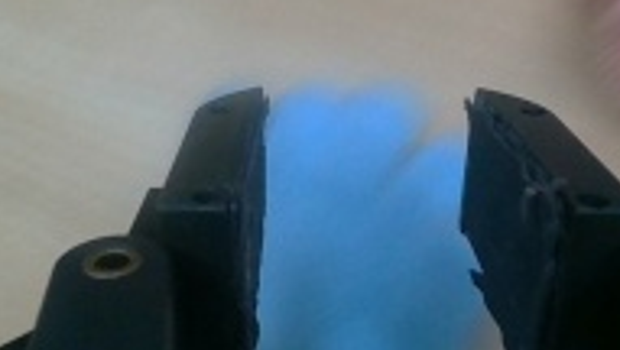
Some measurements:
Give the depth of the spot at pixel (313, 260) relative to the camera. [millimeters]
157 mm

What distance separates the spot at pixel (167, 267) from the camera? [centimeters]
7.2 cm

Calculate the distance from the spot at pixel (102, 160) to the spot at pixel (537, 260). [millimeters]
139 mm

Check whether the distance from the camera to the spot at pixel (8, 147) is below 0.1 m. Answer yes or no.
no

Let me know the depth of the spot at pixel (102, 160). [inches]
7.5 in

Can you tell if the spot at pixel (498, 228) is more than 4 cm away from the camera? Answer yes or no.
yes

